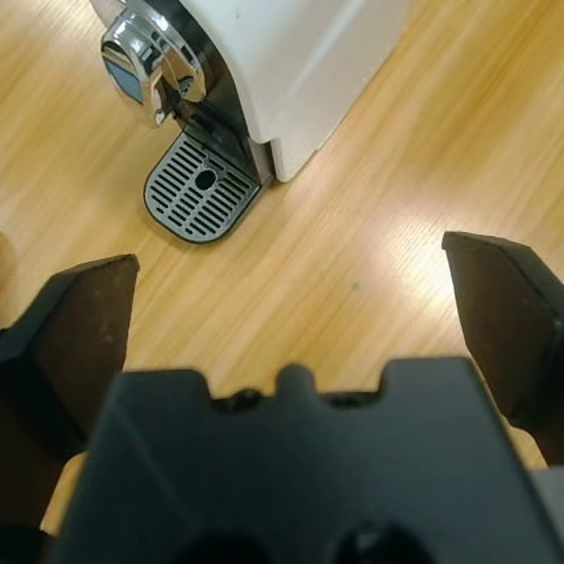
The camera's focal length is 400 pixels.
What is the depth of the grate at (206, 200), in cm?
34.2
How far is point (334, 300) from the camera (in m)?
0.348
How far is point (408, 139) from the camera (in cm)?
36.1
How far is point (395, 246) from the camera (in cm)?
35.1
